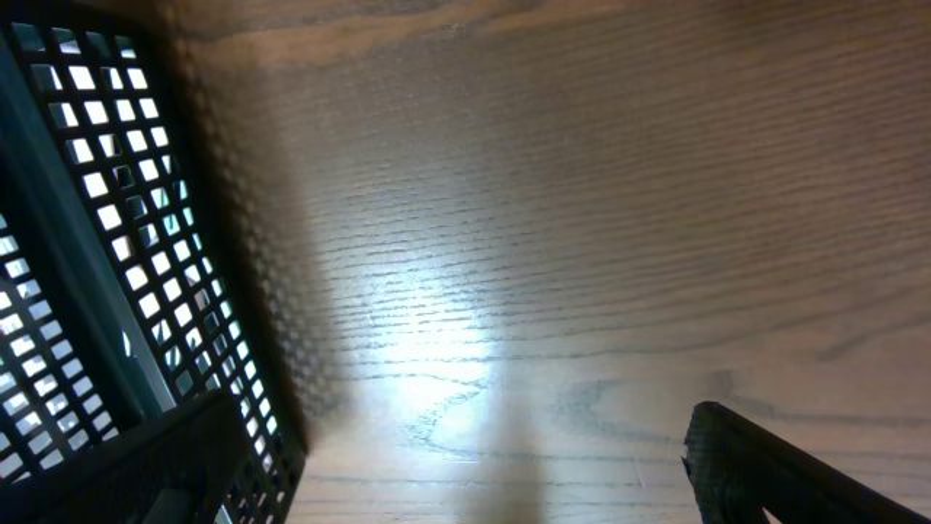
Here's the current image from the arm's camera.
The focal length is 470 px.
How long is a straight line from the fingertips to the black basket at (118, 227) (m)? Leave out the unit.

0.159

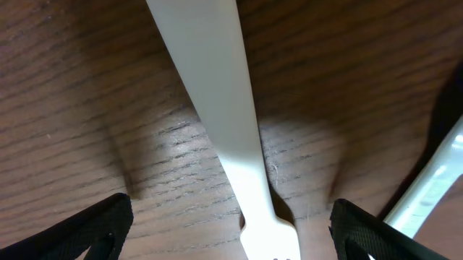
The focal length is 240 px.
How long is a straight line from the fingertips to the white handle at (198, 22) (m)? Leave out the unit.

0.071

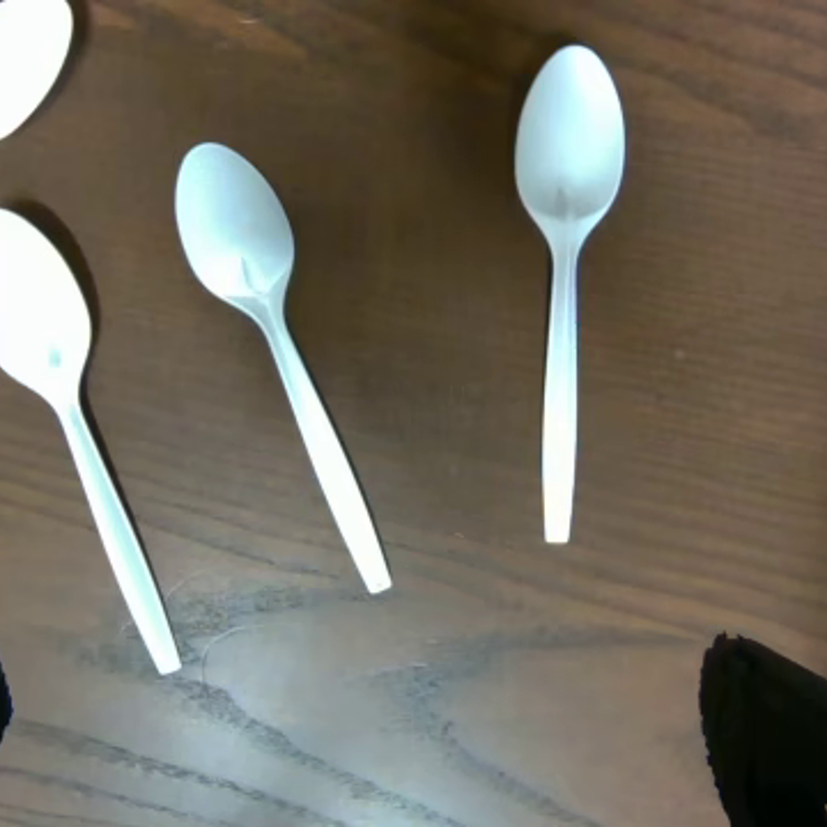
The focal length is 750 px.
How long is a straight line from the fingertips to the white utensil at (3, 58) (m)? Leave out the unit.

0.251

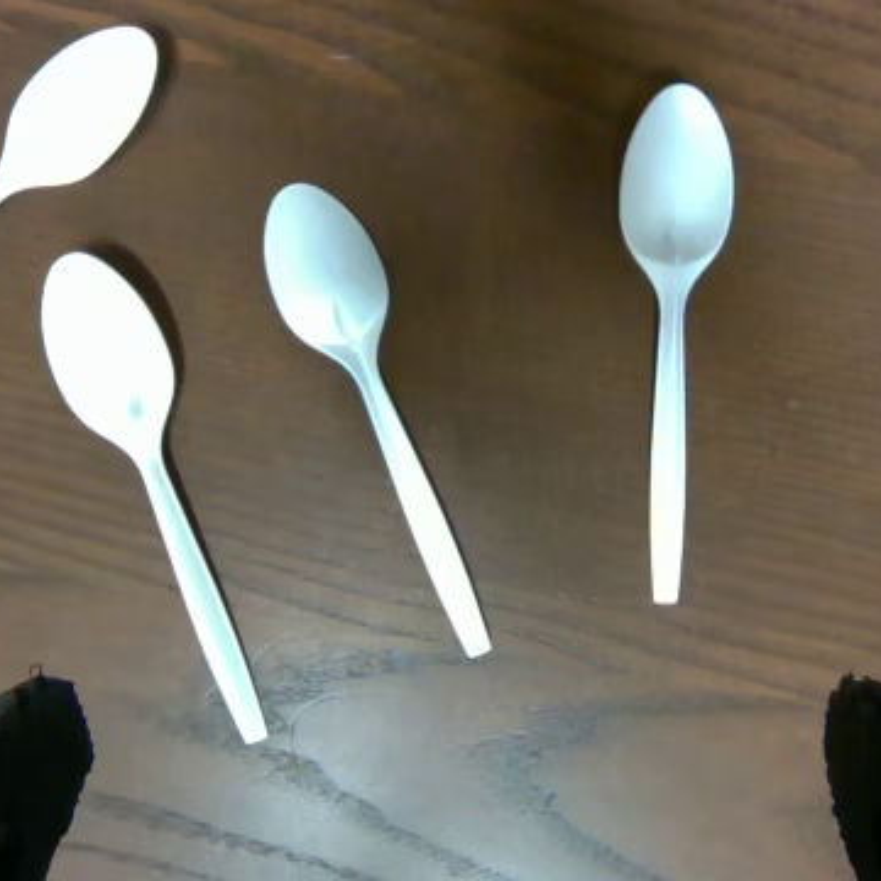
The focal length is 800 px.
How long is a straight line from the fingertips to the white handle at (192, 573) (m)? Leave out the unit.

0.188

